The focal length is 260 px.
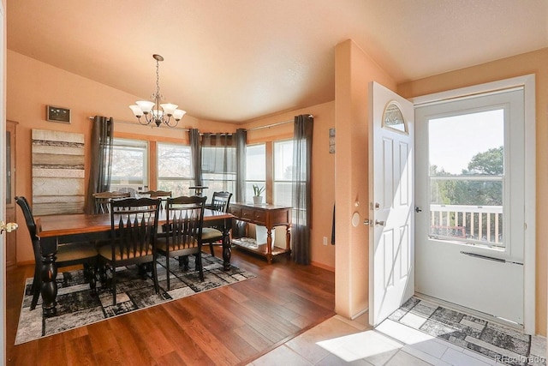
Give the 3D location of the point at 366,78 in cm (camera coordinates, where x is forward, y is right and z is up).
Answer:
(246, 87, 97)

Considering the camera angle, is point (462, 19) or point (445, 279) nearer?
point (462, 19)

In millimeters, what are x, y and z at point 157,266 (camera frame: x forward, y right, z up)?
(3711, -1629, -1166)

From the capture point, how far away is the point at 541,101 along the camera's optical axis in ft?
6.68

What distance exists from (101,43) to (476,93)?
3.91 meters

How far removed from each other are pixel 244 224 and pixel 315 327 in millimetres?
2947

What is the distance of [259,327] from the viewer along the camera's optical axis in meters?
2.20

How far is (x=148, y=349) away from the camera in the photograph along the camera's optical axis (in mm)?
1906

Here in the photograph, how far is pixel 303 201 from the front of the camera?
12.8ft

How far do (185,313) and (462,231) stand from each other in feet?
8.91

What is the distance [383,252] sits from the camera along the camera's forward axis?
2262mm

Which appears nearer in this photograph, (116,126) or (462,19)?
(462,19)

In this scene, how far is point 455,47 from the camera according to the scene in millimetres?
2143

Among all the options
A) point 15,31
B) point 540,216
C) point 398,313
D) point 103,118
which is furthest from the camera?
point 103,118

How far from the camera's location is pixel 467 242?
8.18 ft

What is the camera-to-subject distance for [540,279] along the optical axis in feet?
6.77

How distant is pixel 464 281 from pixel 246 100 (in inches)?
137

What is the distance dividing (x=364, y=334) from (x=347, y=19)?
246cm

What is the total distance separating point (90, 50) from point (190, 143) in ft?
6.89

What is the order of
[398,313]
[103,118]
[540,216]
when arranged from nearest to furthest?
[540,216]
[398,313]
[103,118]

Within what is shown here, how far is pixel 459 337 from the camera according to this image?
206cm

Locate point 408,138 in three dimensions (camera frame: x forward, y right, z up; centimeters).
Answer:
(260, 132, 44)

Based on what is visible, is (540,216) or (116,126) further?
(116,126)
